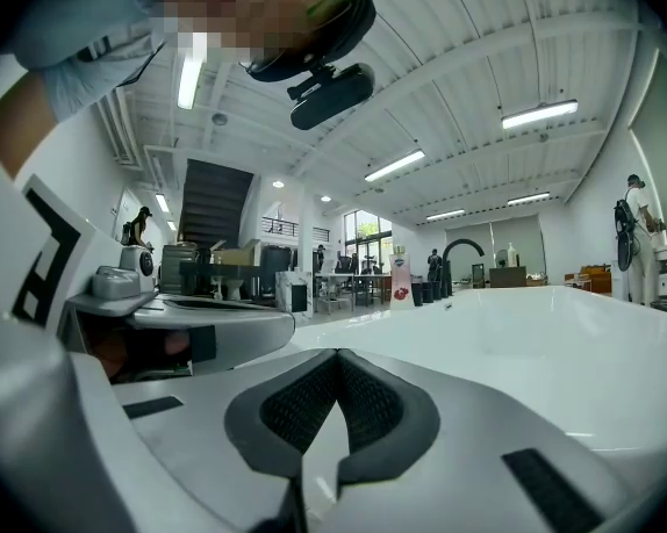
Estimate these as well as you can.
Prompt: Where along the depth axis is pixel (303,156), counting from the camera? Give it in m. No need to be exact. Tell me briefly.
Response: Looks like 2.9 m.

Prompt: How far away does the dark staircase sit from the point where this was shot? Give it in m. No need to be exact. Tell me briefly.
Response: It's 3.5 m away.

Prompt: Compute the depth of pixel (325,175) in camera coordinates. Give it in m. No need to be exact. Tell me briefly.
Response: Approximately 3.5 m.

